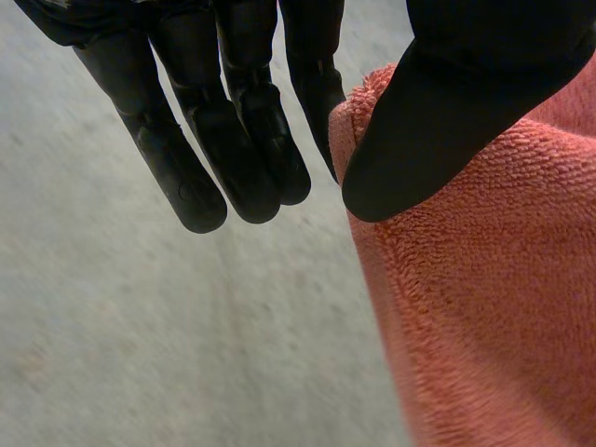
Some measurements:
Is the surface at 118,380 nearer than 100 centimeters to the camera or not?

Yes.

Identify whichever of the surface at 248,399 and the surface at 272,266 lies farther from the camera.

The surface at 272,266.

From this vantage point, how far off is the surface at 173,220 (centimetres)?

Roughly 61.1 centimeters.

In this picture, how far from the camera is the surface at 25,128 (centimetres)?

Roughly 57.8 centimeters.

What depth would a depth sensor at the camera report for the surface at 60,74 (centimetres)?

Roughly 63.3 centimeters.

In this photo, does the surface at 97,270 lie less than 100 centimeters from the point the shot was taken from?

Yes.

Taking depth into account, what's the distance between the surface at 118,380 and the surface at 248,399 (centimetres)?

Roughly 18.6 centimeters.

